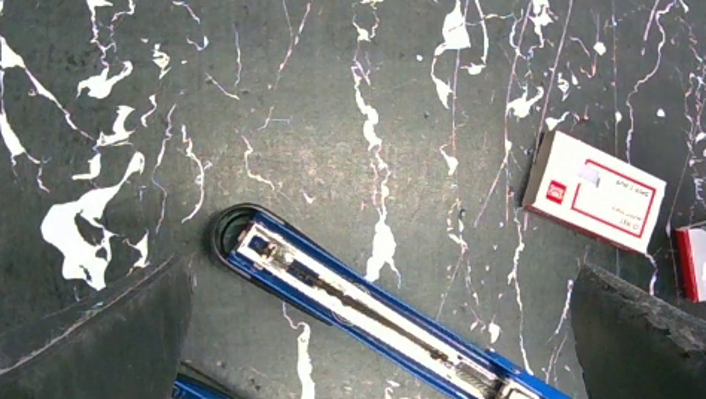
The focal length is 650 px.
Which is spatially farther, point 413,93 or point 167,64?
point 413,93

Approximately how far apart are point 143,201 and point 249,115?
56 mm

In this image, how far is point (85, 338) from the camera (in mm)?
102

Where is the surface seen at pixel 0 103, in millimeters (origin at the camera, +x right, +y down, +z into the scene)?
(-137, -37, 256)

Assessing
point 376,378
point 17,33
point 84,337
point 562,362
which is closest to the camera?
point 84,337

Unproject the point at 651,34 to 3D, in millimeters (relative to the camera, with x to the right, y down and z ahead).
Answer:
(158, -87, 330)

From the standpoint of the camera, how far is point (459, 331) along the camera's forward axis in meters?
0.300

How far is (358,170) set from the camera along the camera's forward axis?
0.952 ft

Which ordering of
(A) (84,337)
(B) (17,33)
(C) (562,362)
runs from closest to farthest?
(A) (84,337), (B) (17,33), (C) (562,362)

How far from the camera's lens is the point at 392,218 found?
0.293 meters

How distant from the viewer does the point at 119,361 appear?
115 millimetres

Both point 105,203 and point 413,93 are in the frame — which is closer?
point 105,203

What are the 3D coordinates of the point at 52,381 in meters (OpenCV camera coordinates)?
(-0.042, 0.026, 0.092)

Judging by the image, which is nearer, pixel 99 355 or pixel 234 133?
pixel 99 355

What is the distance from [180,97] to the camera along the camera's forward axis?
272 millimetres

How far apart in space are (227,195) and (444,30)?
4.99 inches

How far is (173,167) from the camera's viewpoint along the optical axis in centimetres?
27.1

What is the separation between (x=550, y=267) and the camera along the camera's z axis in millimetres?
312

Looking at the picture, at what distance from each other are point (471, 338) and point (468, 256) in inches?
1.52

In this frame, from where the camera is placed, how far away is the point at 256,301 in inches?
10.94

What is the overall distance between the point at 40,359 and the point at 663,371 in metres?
0.091

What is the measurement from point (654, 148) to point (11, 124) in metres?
0.300

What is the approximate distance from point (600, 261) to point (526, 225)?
46 millimetres
